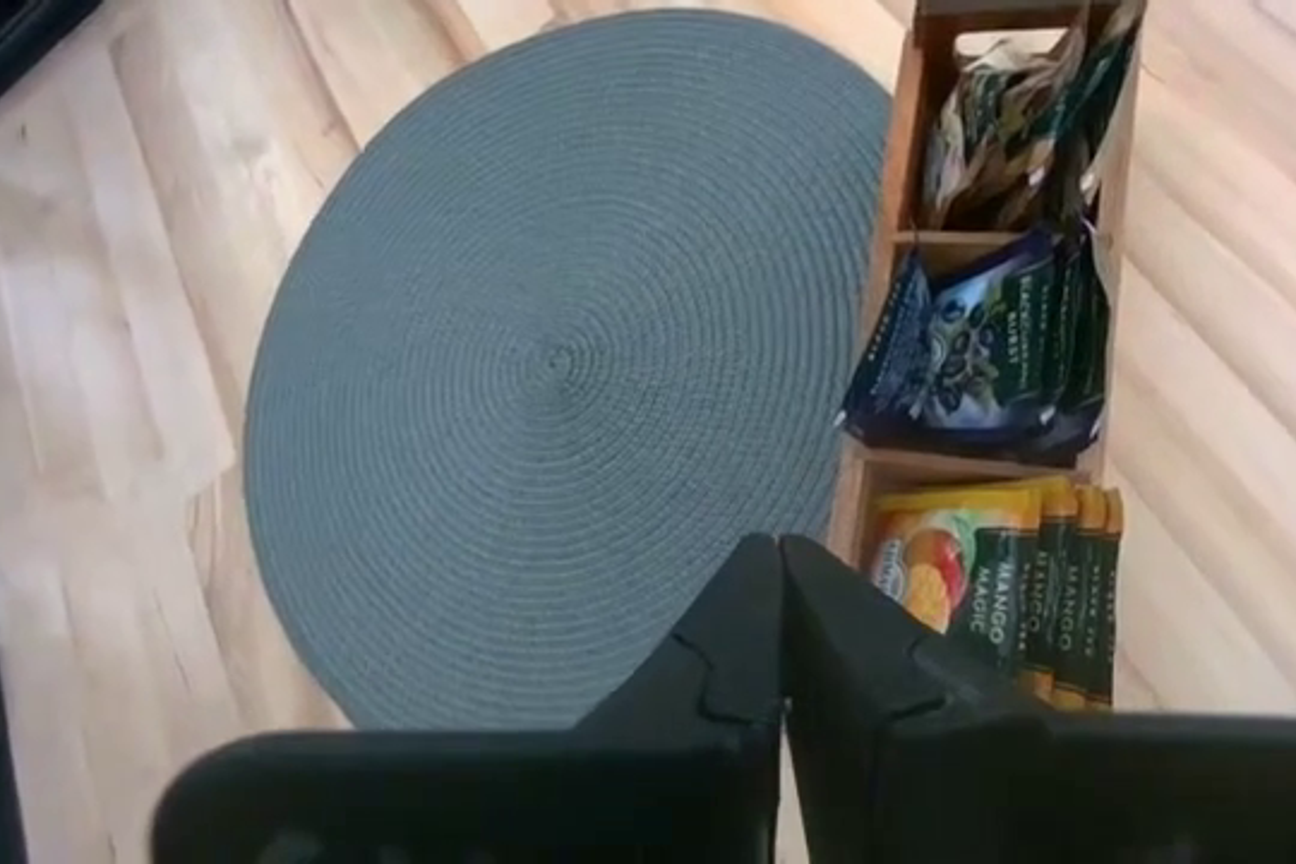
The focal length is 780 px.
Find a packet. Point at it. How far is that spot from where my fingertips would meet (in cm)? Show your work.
Where the fingertips would meet: at (779, 568), depth: about 10.9 cm
Packet: at (958, 536), depth: about 23.6 cm
Ahead = object depth - fingertip depth = 23.6 - 10.9 = 12.7 cm
Right of the fingertips: about 6.7 cm
Down from the fingertips: about 1.2 cm
Straight-line distance = sqrt(ahead^2 + right^2 + down^2) = sqrt(12.7^2 + 6.7^2 + 1.2^2) = 14.4 cm
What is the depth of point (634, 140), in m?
0.373
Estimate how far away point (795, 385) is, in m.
0.318
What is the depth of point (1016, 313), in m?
0.241
